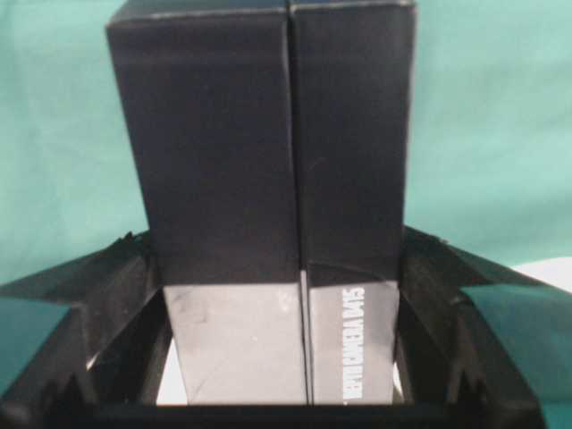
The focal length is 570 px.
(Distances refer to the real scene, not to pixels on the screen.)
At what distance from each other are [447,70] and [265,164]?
1.059 feet

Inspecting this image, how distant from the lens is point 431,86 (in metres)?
0.40

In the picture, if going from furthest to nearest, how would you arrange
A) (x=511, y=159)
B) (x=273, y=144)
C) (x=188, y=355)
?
(x=511, y=159), (x=188, y=355), (x=273, y=144)

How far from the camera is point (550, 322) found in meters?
0.09

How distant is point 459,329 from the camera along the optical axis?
0.324 ft

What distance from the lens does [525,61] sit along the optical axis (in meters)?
0.40

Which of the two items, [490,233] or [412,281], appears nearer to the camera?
[412,281]

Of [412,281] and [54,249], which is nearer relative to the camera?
[412,281]

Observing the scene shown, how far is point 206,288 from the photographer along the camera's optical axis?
129mm

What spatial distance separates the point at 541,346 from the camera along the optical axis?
89 mm

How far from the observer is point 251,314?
132mm

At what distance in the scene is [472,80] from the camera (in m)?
0.40

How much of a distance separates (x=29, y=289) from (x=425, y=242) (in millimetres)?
85

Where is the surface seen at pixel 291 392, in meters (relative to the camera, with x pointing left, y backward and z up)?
(-0.004, -0.144, -0.046)

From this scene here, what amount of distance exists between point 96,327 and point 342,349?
60mm

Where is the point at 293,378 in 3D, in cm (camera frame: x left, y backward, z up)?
(-0.4, -14.2, -4.2)

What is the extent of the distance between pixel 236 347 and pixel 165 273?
0.03 meters

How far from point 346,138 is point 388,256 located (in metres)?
0.03

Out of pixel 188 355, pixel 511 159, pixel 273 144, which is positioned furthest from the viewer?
pixel 511 159

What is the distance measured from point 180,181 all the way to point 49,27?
1.003ft

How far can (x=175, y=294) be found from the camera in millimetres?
129

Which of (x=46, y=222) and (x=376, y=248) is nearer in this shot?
(x=376, y=248)

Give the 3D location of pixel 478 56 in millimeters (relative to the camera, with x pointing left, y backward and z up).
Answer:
(-139, -394, 107)
